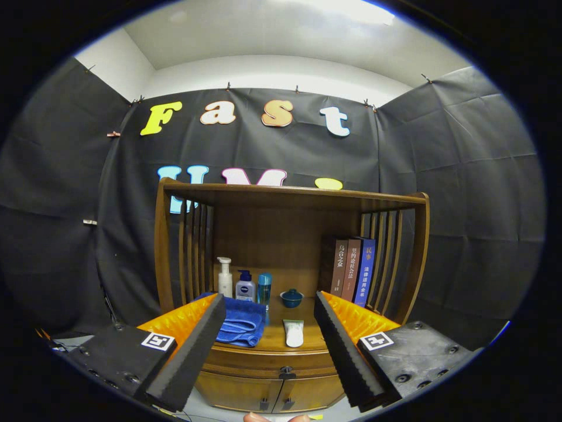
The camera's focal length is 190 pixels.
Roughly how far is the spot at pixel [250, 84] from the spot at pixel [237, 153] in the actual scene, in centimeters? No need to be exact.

79 cm

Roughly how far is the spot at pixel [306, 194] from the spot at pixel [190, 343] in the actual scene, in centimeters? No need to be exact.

30 cm

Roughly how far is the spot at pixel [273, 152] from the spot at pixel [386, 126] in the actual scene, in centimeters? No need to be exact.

88 cm

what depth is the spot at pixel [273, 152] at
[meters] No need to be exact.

1.08 m

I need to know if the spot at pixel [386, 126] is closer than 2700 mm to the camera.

yes

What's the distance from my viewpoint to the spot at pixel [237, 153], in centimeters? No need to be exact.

106 cm

